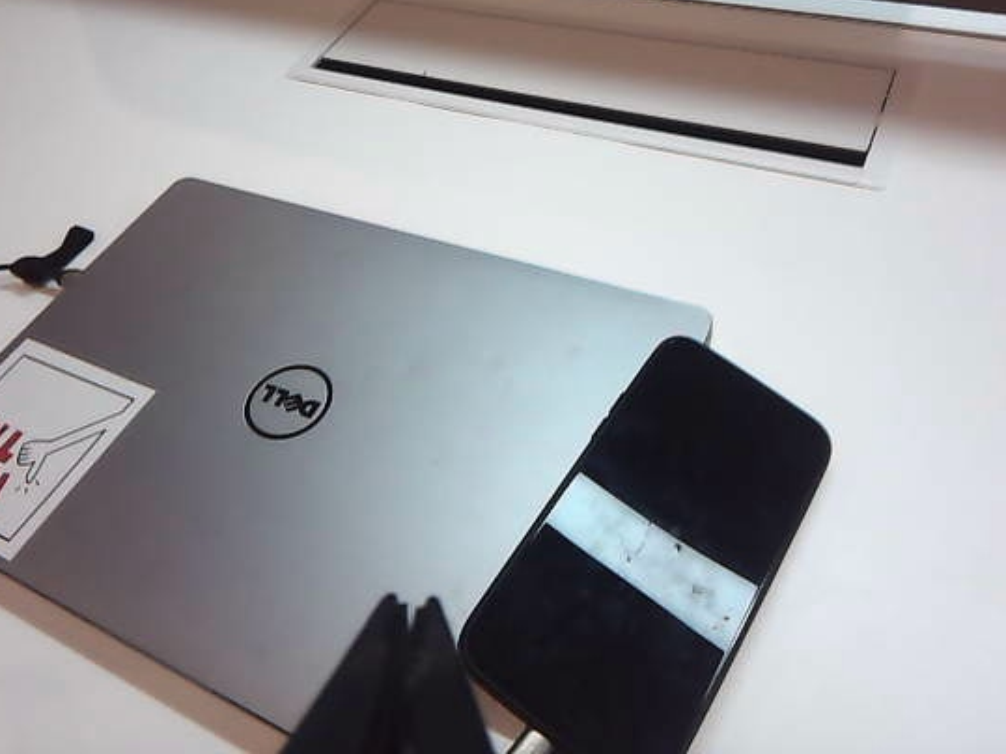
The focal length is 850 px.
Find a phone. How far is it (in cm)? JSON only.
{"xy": [661, 540], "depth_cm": 30.8}
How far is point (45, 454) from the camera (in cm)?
38.1
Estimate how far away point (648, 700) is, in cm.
27.3
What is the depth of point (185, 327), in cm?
42.1
